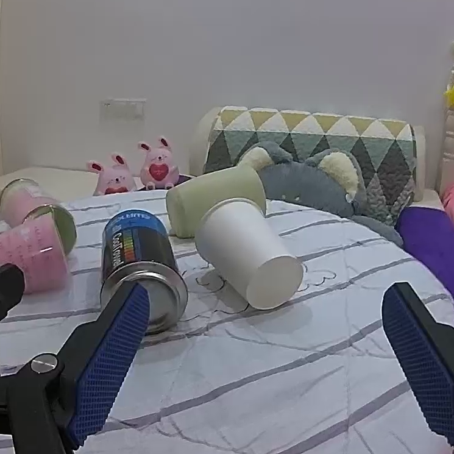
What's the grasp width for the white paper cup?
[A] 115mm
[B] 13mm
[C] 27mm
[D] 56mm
D
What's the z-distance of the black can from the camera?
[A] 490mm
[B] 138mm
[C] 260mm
C
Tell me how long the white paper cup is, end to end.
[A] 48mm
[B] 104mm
B
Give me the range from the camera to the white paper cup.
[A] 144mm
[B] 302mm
B
